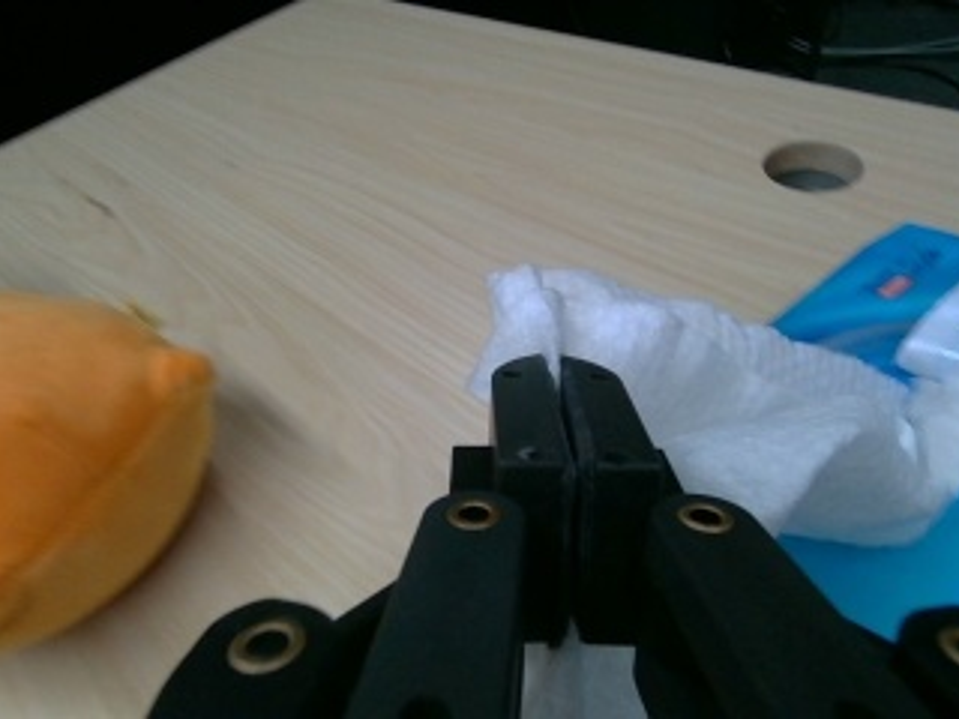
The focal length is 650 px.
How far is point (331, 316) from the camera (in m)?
0.33
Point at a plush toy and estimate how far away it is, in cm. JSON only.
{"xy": [1, 462], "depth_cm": 17.9}
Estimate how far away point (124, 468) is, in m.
0.20
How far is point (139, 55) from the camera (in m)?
0.67
